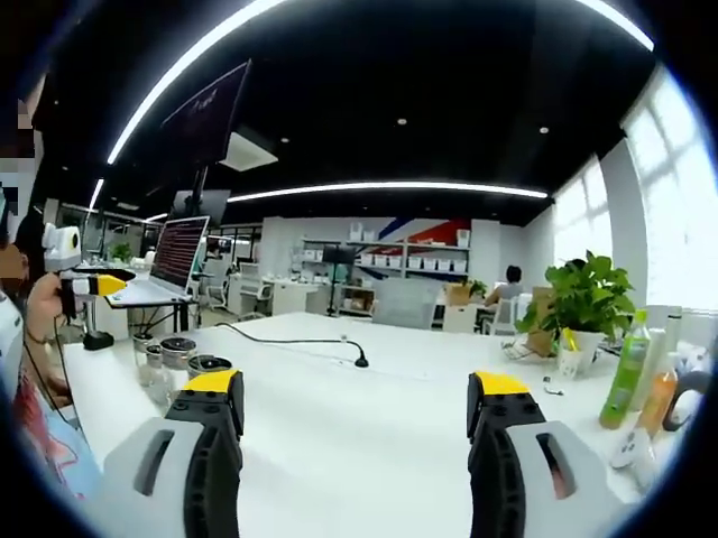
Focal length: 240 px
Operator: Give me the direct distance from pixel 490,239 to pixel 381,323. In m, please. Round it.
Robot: 4.3 meters
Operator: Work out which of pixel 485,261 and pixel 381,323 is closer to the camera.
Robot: pixel 381,323
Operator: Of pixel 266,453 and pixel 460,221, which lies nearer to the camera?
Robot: pixel 266,453
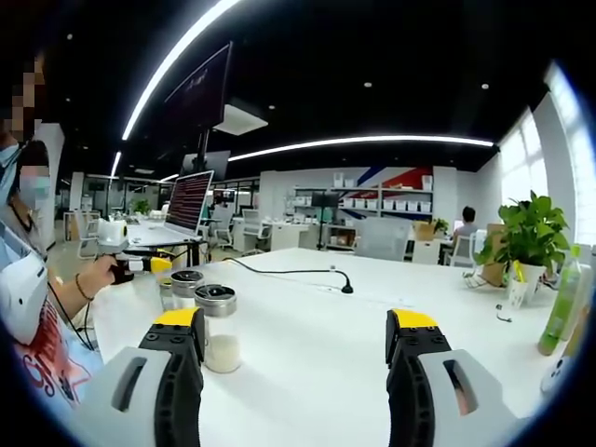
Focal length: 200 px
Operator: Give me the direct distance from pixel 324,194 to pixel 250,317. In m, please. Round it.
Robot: 3.9 meters
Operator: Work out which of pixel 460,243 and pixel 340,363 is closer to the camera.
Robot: pixel 340,363
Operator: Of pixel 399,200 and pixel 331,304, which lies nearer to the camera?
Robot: pixel 331,304
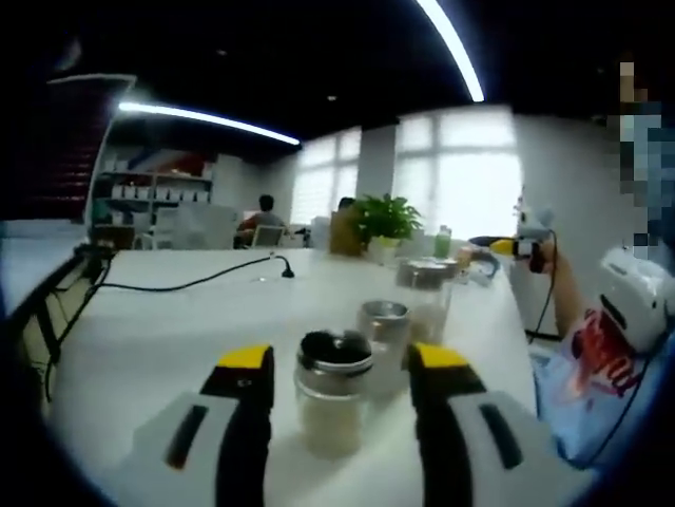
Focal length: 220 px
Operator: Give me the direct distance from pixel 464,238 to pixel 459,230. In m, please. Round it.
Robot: 0.1 meters
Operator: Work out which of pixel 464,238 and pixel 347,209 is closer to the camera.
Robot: pixel 347,209
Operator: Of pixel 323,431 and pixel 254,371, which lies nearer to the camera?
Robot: pixel 254,371
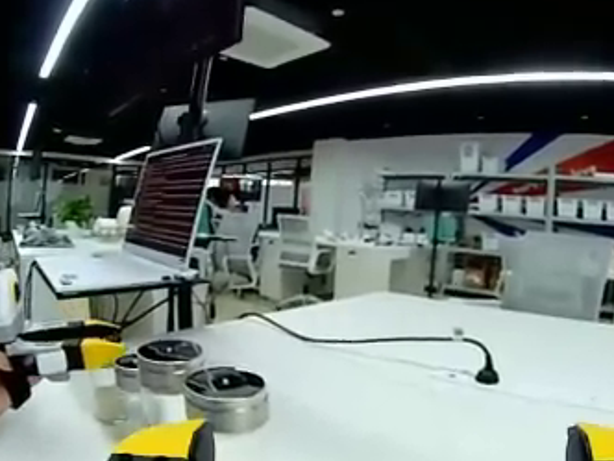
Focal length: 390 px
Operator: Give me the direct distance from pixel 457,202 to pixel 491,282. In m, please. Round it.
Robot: 1.5 meters
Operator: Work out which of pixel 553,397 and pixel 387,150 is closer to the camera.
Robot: pixel 553,397
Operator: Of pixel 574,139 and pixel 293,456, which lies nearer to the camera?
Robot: pixel 293,456
